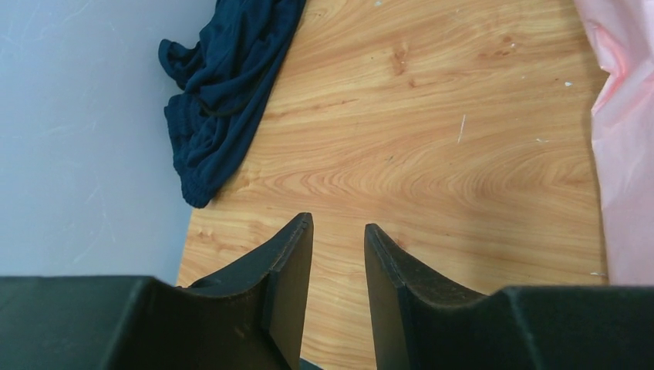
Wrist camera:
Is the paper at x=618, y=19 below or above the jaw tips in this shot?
above
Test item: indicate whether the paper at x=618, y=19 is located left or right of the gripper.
right
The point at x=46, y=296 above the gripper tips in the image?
no
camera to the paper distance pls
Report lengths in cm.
20.0
